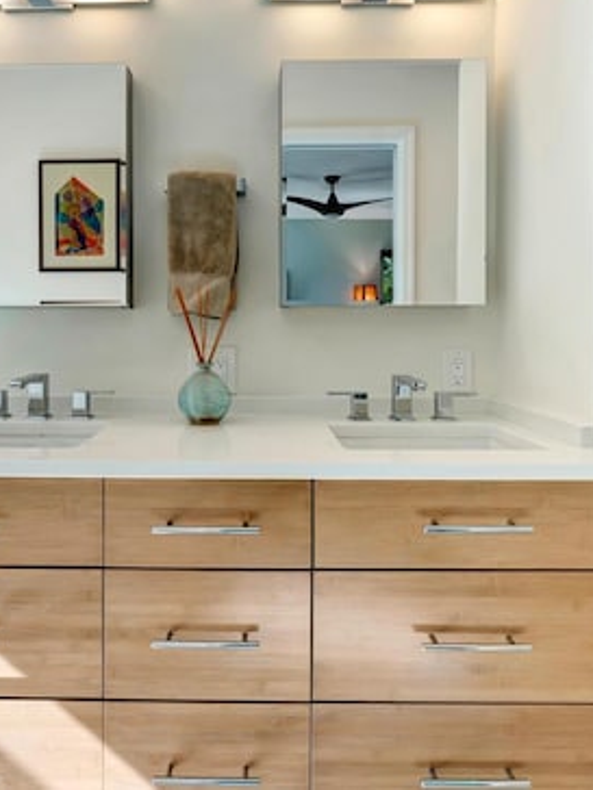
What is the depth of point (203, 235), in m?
1.868
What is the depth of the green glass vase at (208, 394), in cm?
170.1
